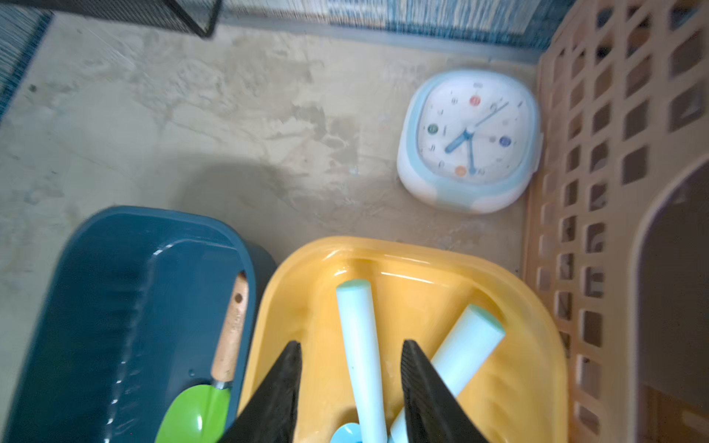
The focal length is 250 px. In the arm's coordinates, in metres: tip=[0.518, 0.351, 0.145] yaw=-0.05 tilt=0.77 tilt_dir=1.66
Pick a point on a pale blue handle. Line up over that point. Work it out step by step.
Pale blue handle: pixel (358, 306)
Going straight down, the gripper lands at: (366, 335)
Offset right in the picture ≈ -0.005 m
Offset up in the picture ≈ 0.018 m
Picture right, in the arm's axes = (cos(yaw), sin(yaw)) = (cos(-0.05), sin(-0.05)) = (0.999, -0.050)
Picture up, in the arm's axes = (-sin(yaw), cos(yaw)) = (0.050, 0.999)
Move = offset right × picture right + offset up × picture up = -0.005 × (0.999, -0.050) + 0.018 × (0.050, 0.999) = (-0.004, 0.018) m
Target = tip + move = (0.518, 0.351) + (-0.004, 0.018) = (0.514, 0.369) m
Length of the move = √((-0.004)² + 0.018²) = 0.018 m
Lined up to begin with (within 0.02 m)? 0.018 < 0.02, so yes
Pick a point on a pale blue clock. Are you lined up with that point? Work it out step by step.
Pale blue clock: pixel (470, 139)
Going straight down, the gripper lands at: (366, 335)
Offset right in the picture ≈ 0.079 m
Offset up in the picture ≈ 0.128 m
Picture right, in the arm's axes = (cos(yaw), sin(yaw)) = (cos(-0.05), sin(-0.05)) = (0.999, -0.050)
Picture up, in the arm's axes = (-sin(yaw), cos(yaw)) = (0.050, 0.999)
Move = offset right × picture right + offset up × picture up = 0.079 × (0.999, -0.050) + 0.128 × (0.050, 0.999) = (0.085, 0.124) m
Target = tip + move = (0.518, 0.351) + (0.085, 0.124) = (0.603, 0.475) m
Length of the move = √(0.085² + 0.124²) = 0.150 m
Lined up (within 0.02 m)? 0.150 ≥ 0.02, so no
